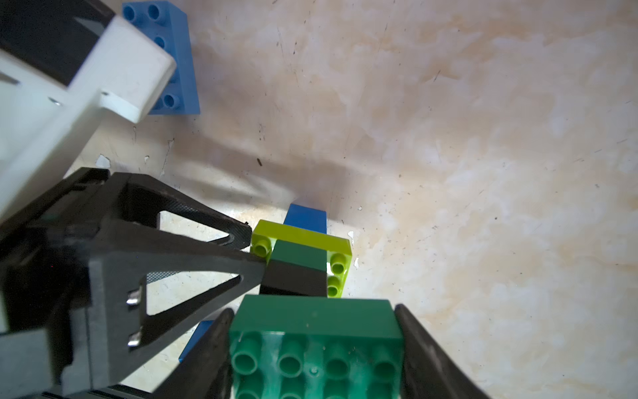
- closest between the point at (293, 266) and the point at (429, 302): The point at (293, 266)
- the point at (316, 327) observed depth: 8.2 cm
- distance the point at (318, 380) to the point at (429, 302): 17.6 cm
